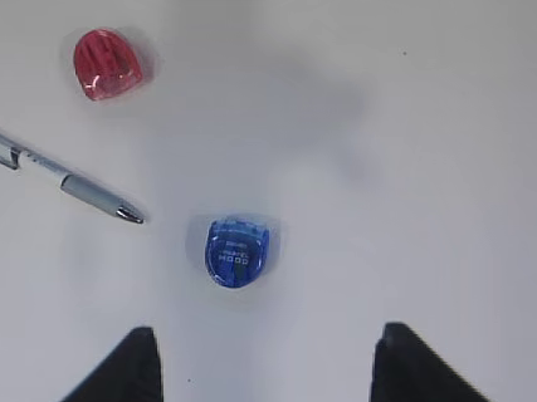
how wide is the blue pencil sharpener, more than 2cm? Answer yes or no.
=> Yes
